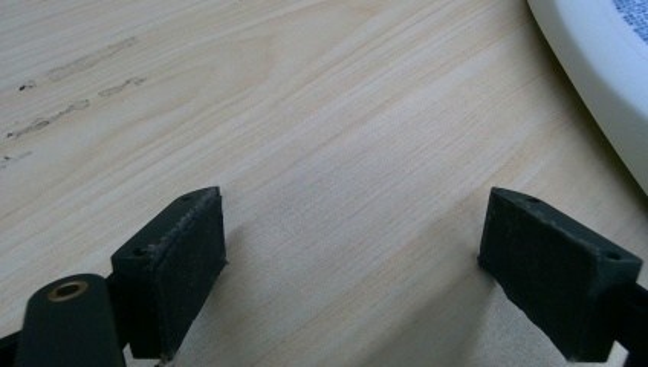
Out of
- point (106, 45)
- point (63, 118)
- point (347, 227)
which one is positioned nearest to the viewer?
point (347, 227)

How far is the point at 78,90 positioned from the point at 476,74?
0.167 metres

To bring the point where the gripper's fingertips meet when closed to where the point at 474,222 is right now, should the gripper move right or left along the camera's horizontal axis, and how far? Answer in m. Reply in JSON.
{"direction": "right", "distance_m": 0.040}

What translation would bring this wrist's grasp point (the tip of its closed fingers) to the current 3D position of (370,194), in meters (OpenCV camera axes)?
(0.006, -0.004, 0.001)

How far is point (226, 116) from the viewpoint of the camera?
13.0cm

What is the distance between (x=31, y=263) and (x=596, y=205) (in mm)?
186

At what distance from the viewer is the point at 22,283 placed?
0.100 m

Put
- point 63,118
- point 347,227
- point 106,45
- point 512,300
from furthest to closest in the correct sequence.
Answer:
point 106,45 > point 63,118 > point 347,227 > point 512,300

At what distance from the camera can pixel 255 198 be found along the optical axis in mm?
114

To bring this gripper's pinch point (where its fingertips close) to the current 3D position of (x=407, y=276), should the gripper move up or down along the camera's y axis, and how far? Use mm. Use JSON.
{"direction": "down", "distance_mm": 21}

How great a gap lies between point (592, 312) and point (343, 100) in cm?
10.2

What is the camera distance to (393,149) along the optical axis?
0.404 feet

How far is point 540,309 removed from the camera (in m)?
0.072

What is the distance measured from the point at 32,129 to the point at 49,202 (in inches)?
1.43

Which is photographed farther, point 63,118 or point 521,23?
point 521,23

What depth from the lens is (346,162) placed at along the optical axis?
0.395 feet

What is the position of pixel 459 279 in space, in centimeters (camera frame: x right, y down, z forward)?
(4.1, 2.9, 10.1)

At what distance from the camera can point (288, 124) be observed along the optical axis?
0.128 metres

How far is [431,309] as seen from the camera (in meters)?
0.097

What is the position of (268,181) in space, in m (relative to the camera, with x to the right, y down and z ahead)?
(-0.020, -0.001, 0.117)

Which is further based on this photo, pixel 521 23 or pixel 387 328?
pixel 521 23

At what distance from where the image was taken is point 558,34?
0.421ft

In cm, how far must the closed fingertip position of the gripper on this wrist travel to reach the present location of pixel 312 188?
1.5

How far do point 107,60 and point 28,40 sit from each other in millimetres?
42

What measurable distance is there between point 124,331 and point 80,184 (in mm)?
77

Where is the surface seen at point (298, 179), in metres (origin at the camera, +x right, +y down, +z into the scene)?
(-0.009, -0.001, 0.117)

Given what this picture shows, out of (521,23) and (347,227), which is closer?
(347,227)
